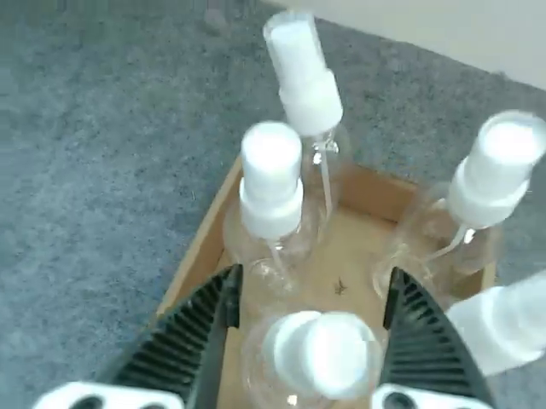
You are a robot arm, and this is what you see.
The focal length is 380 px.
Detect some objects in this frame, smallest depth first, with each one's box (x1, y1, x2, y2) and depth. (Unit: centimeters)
clear plastic spray bottle: [447, 271, 546, 376], 11.3 cm
clear plastic spray bottle: [264, 11, 353, 228], 13.8 cm
brown cardboard box: [157, 159, 495, 409], 25.3 cm

